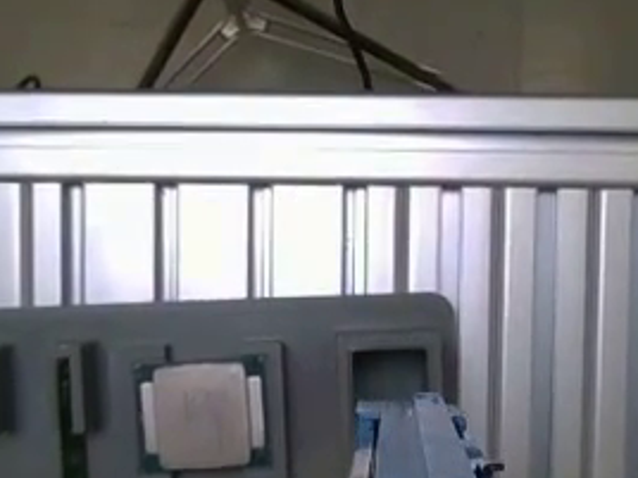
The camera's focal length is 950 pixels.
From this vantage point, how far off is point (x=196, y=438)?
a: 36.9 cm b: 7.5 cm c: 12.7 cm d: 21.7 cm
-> a: 36.9 cm
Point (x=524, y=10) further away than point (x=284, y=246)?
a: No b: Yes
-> b: Yes
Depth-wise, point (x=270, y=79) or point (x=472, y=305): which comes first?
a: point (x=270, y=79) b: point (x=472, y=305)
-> b: point (x=472, y=305)
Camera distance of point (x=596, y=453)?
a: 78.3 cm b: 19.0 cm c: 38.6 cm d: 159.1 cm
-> c: 38.6 cm
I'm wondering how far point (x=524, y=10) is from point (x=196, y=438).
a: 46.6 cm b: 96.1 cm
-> b: 96.1 cm
